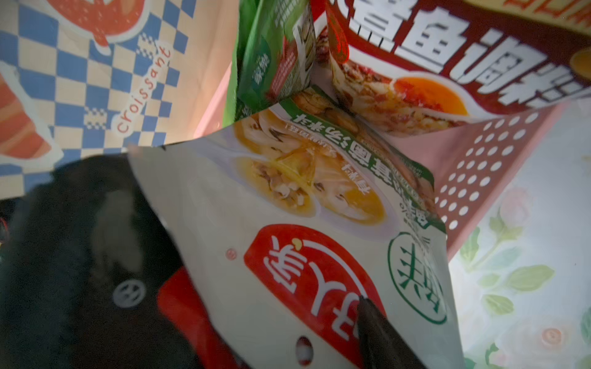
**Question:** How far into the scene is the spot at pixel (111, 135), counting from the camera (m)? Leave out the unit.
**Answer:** 0.144

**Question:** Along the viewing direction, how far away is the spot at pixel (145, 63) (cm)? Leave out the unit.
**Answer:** 14.5

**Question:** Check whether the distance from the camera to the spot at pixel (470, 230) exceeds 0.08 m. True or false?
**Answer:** true

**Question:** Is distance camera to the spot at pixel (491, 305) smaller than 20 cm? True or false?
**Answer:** false

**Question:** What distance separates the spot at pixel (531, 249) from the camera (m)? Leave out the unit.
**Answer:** 0.252

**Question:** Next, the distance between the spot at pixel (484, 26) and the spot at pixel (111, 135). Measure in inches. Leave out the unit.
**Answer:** 8.7

